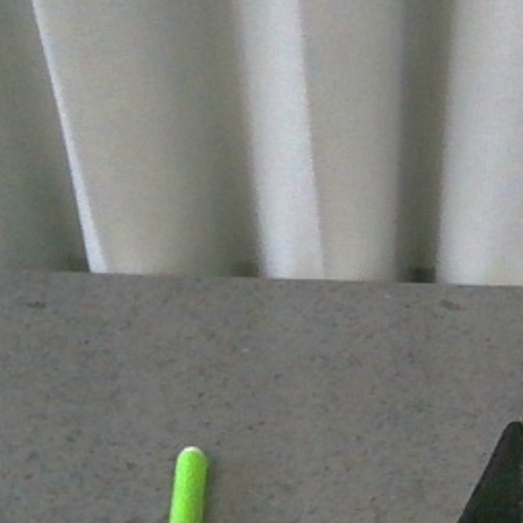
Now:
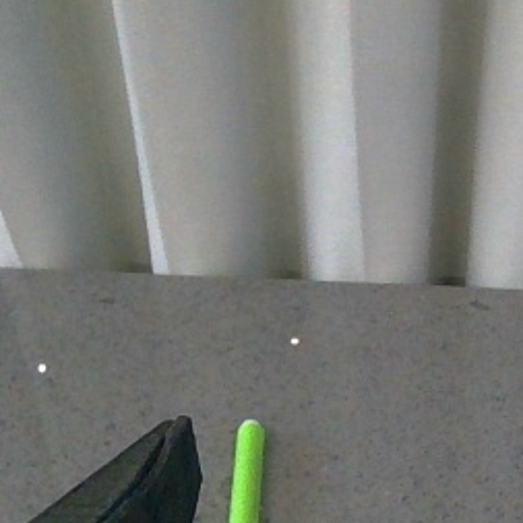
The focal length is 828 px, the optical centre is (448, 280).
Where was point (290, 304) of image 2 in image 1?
[241, 307]
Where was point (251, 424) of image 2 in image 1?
[191, 452]
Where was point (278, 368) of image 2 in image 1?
[225, 382]
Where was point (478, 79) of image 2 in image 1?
[446, 55]
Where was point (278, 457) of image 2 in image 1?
[222, 490]
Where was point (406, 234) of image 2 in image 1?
[368, 227]
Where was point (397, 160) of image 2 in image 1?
[357, 146]
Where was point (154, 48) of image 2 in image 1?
[76, 22]
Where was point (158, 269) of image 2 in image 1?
[94, 267]
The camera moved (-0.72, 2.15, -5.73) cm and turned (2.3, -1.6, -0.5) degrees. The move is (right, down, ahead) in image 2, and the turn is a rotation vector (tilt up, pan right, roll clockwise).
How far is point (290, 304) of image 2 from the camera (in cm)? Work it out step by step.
Match in image 1: (241, 307)
Lens distortion: small
Corrected for the turn = (241, 307) rotated by (-2.3, 1.6, 0.5) degrees = (265, 338)
Parallax in y = 338 - 304 = 34 px
Pixels from centre = 338 - 280 = 58 px
Depth = (focal length * move down - pixels from centre * move ahead) / parallax = (828 * 2.15 - 58 * (-5.73)) / 34 = (1780.2 - (-332.34)) / 34 = 2112.54 / 34 = 62.1 cm
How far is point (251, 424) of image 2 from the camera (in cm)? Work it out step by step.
Match in image 1: (191, 452)
Lens distortion: small
Corrected for the turn = (191, 452) rotated by (-2.3, 1.6, 0.5) degrees = (212, 483)
Parallax in y = 483 - 424 = 59 px
Pixels from centre = 483 - 280 = 203 px
Depth = (focal length * move down - pixels from centre * move ahead) / parallax = (828 * 2.15 - 203 * (-5.73)) / 59 = (1780.2 - (-1163.19)) / 59 = 2943.39 / 59 = 49.9 cm
